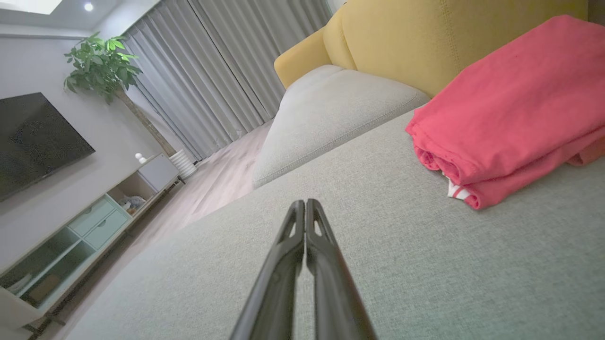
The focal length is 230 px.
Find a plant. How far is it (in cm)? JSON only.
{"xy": [107, 62], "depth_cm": 258.3}
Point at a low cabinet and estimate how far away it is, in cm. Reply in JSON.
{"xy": [85, 222], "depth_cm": 178.6}
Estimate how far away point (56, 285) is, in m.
1.560
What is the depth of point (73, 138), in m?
2.212
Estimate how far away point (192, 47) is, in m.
3.231
